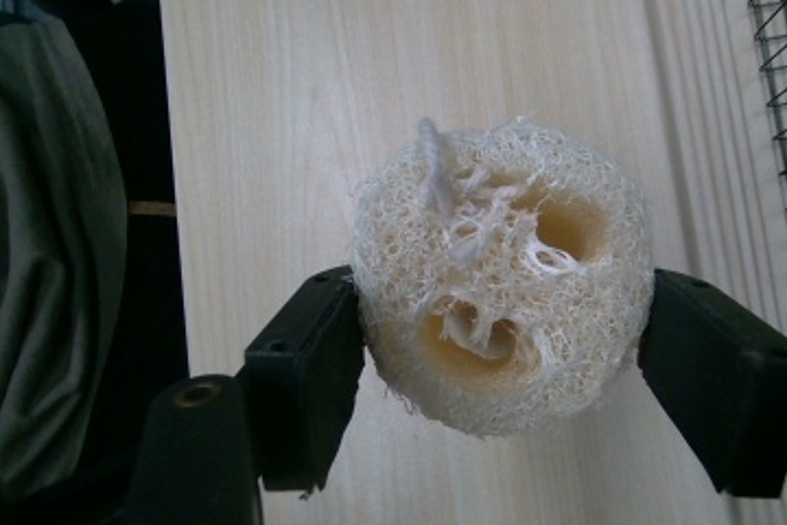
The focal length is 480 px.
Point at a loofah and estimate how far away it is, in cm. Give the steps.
Location: (503, 270)
Edges: (499, 434), (505, 128)
Apparent size = √((505 − 499)² + (434 − 128)²) = 306 px
Physical size ≈ 4.9 cm
Depth = focal length × physical size / apparent size = 480 × 4.9 / 306 = 7.7 cm
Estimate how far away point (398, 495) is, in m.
0.19
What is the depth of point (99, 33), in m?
0.33
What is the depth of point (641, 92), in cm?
18.5
